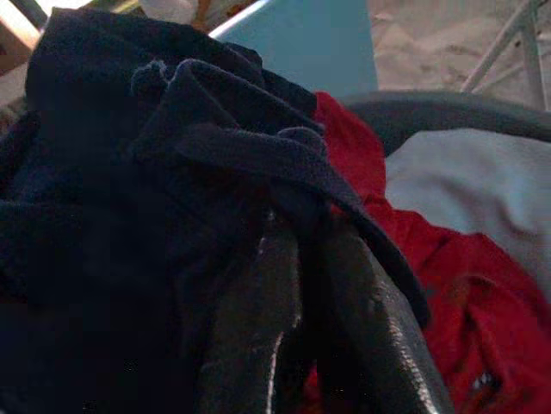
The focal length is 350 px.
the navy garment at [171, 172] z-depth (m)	0.10
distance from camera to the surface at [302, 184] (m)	0.08
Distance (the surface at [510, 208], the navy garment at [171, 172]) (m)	0.17
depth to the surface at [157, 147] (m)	0.10
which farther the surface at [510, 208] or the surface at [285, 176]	surface at [510, 208]
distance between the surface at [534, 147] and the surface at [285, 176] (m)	0.18
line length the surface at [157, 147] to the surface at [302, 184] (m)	0.05
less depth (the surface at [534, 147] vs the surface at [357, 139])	surface at [534, 147]
